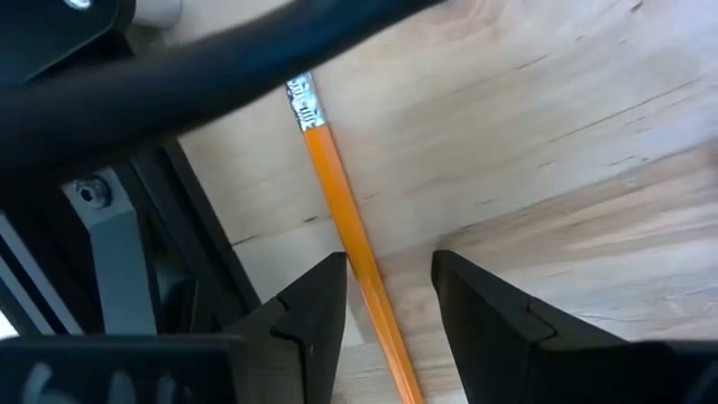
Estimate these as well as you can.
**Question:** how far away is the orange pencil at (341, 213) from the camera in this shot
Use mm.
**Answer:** I'd estimate 103mm.

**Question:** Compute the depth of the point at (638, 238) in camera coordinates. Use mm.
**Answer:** 92mm, roughly.

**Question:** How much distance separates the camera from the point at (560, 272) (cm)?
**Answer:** 10.0cm, roughly.

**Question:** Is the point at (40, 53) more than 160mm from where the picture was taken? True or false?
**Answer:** False

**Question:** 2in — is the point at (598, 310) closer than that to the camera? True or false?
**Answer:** False

